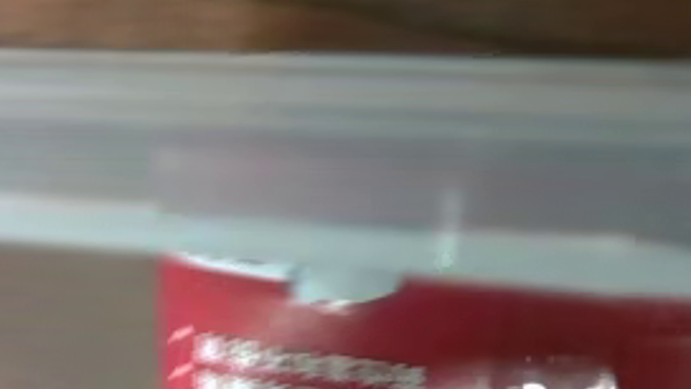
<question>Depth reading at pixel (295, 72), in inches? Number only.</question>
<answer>5</answer>
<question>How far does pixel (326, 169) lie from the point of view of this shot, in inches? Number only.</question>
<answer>5</answer>
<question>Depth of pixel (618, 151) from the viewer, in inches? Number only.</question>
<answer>5</answer>
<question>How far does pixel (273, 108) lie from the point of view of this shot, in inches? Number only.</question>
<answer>5</answer>
